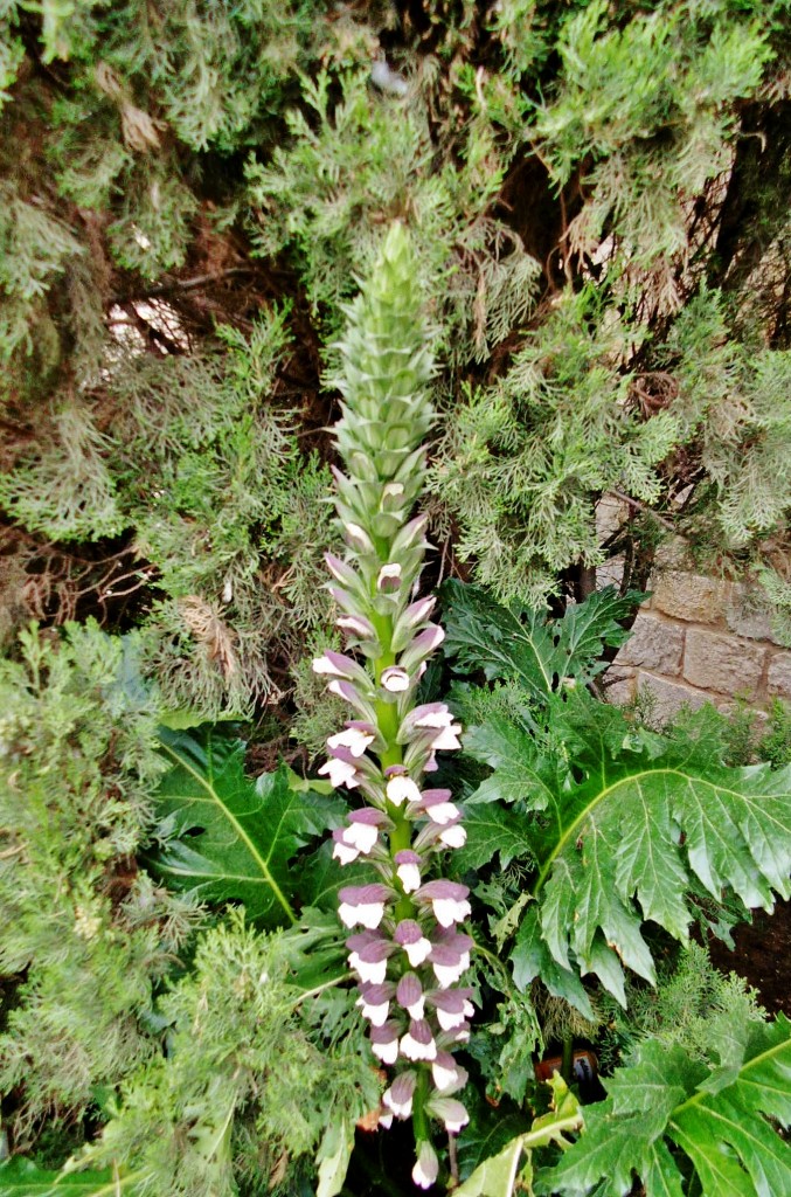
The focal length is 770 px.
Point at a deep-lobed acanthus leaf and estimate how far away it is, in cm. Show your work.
Pixel: (235, 828)
Opposite edges: (162, 730), (309, 899)
Apparent size = sqrt((309 - 162)^2 + (899 - 730)^2) = 224 px
Physical size: about 23.5 cm
Distance from the camera = focal length * physical size / apparent size = 770 * 23.5 / 224 = 80.8 cm
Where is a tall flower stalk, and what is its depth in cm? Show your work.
Pixel: (393, 719)
Opposite edges: (386, 239), (429, 1187)
Apparent size = sqrt((429 - 386)^2 + (1187 - 239)^2) = 949 px
Physical size: about 79.1 cm
Distance from the camera = focal length * physical size / apparent size = 770 * 79.1 / 949 = 64.2 cm
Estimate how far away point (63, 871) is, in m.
0.667
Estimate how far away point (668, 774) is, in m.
0.758
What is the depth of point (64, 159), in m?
0.640
